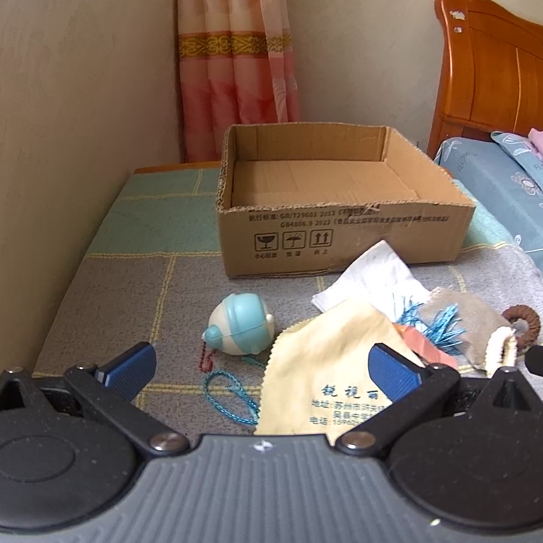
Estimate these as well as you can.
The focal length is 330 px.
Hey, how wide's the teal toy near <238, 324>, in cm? 4.8
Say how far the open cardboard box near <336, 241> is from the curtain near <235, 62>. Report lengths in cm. 67.2
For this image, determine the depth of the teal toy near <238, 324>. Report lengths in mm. 221
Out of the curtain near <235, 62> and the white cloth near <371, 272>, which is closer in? white cloth
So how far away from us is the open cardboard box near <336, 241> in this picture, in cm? 28.5
